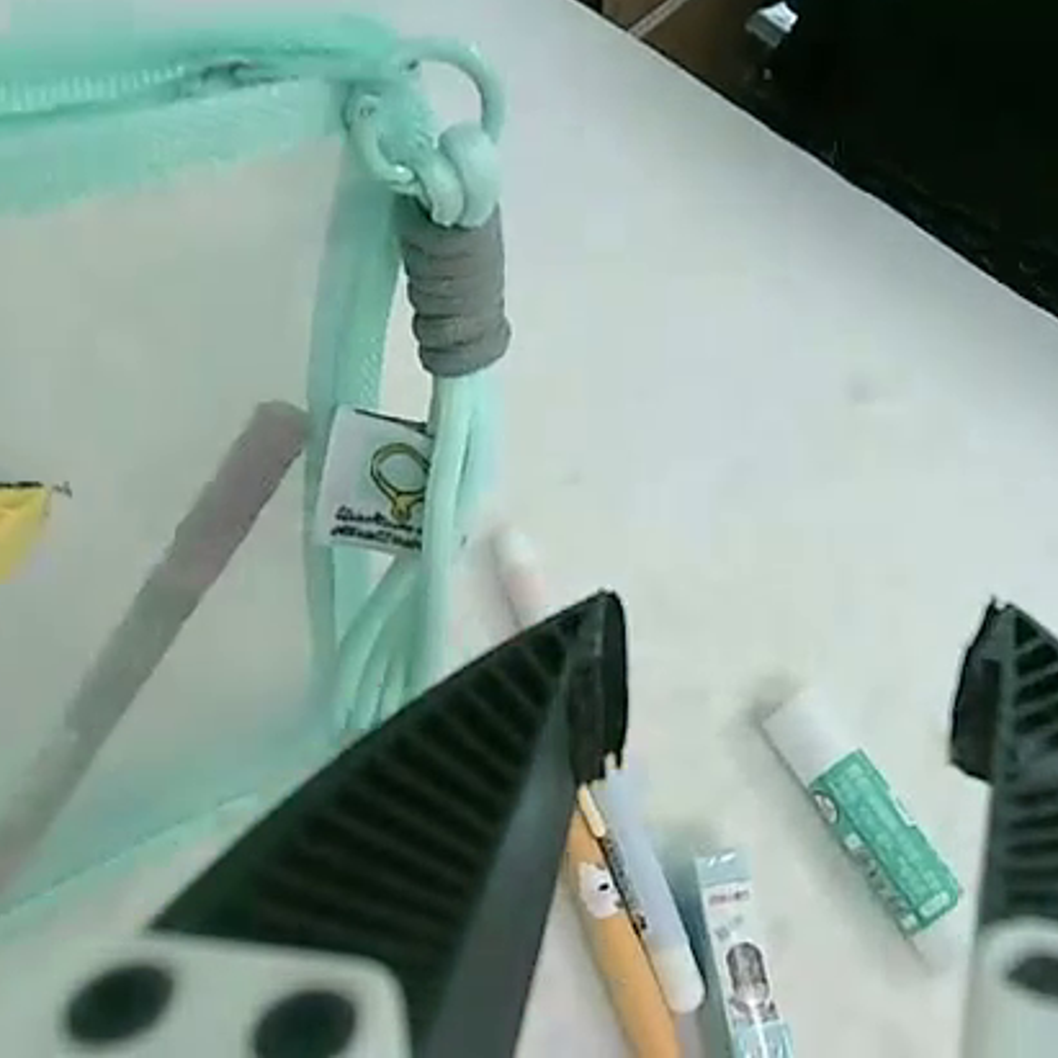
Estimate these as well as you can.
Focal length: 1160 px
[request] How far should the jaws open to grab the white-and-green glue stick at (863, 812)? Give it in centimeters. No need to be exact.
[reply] roughly 2 centimeters
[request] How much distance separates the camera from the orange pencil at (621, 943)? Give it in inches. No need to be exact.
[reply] Somewhere near 12 inches.
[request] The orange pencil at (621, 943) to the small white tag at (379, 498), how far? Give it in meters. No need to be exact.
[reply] ~0.15 meters
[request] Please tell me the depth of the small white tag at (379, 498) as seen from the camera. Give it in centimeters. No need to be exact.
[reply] I'd estimate 21 centimeters.
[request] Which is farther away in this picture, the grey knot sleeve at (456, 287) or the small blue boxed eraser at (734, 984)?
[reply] Probably the small blue boxed eraser.
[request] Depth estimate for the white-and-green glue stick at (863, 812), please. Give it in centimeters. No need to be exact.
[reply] That's 32 centimeters.
